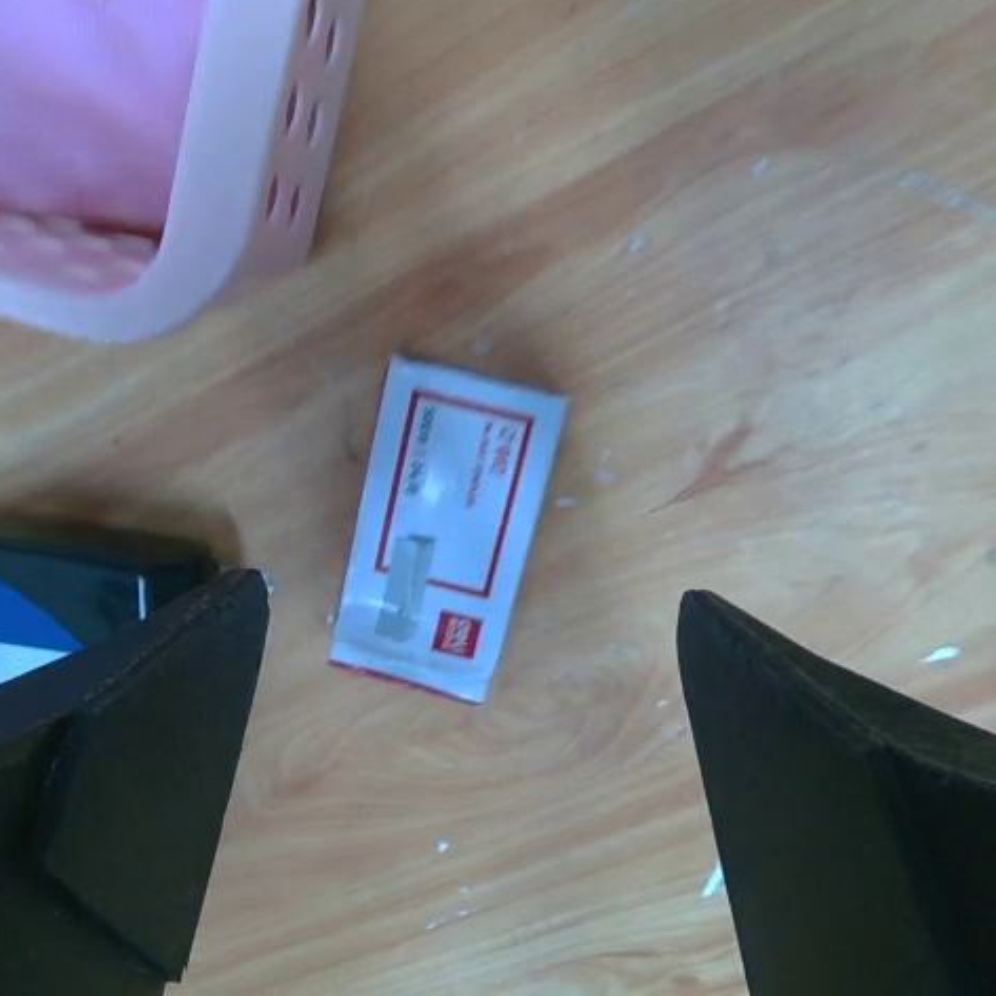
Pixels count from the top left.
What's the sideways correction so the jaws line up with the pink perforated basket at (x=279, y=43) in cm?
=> left 2.2 centimeters
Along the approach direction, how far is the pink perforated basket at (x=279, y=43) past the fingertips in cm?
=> 1.8 centimeters
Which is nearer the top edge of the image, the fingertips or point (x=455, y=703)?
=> the fingertips
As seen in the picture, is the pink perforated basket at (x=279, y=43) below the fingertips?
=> no
